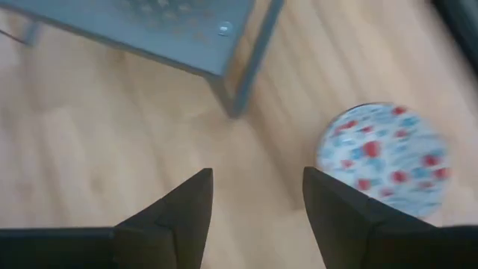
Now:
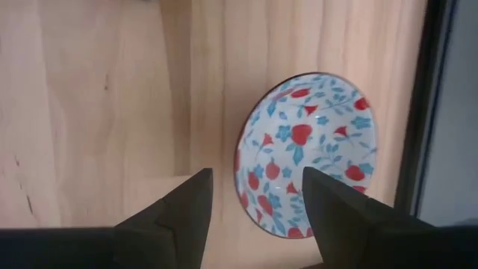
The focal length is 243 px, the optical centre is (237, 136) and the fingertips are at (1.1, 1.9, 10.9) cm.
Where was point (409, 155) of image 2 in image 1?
out of view
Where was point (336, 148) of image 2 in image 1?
[406, 150]
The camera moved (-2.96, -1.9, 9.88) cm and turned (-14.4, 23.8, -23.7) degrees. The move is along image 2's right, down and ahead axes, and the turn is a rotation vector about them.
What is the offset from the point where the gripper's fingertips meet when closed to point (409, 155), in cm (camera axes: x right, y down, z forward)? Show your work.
In image 1: out of view, so can't triangulate
Depth ≈ 27.6 cm
Right of the camera ≈ 19.8 cm
Down from the camera ≈ 2.1 cm
From the fingertips = (right, down, depth) - fingertips = (19.8, 2.1, 27.6) - (1.1, 1.9, 10.9) = (18.7, 0.2, 16.7) cm
Between the fingers? no
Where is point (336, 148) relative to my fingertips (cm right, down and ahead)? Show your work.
In image 1: (406, 150)
Lens distortion: small
With the camera's turn undone = (406, 150) rotated by (14.4, -23.8, 23.7) degrees = (281, 129)
Disparity in x = 281 - 336 = -55 px
Pixels from centre = 281 - 237 = 44 px
Depth = (focal length · move right - pixels from centre · move ahead) / disparity = (243 · (-2.96) - 44 · 9.88) / (-55) = (-719.28 - 434.72) / (-55) = -1154 / (-55) = 21.0 cm
Right of the camera = (x - centre x) · depth / focal length = (336 - 237) · 21.0 / 243 = 8.6 cm
Down from the camera = (y - centre y) · depth / focal length = (148 - 136) · 21.0 / 243 = 1.0 cm
From the fingertips = (right, down, depth) - fingertips = (8.6, 1.0, 21.0) - (1.1, 1.9, 10.9) = (7.5, -0.9, 10.1) cm
Between the fingers? no
